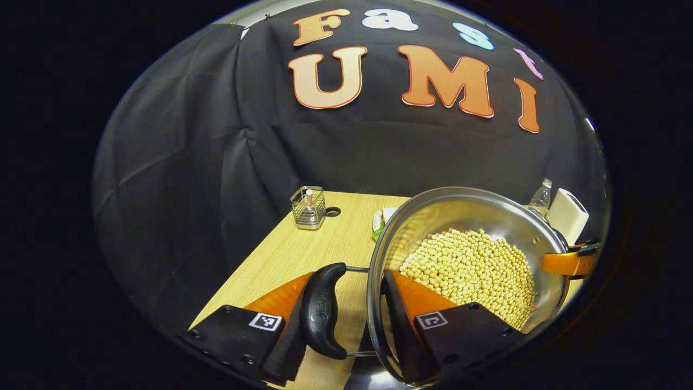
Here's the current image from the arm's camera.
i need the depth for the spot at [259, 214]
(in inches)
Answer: Roughly 26.7 in
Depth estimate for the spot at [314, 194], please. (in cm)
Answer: Roughly 44.5 cm
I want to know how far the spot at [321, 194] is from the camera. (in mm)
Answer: Roughly 456 mm
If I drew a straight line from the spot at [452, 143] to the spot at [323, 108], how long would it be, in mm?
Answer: Roughly 451 mm
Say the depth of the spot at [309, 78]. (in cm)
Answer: Roughly 46.2 cm
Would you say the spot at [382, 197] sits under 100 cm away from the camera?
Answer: Yes
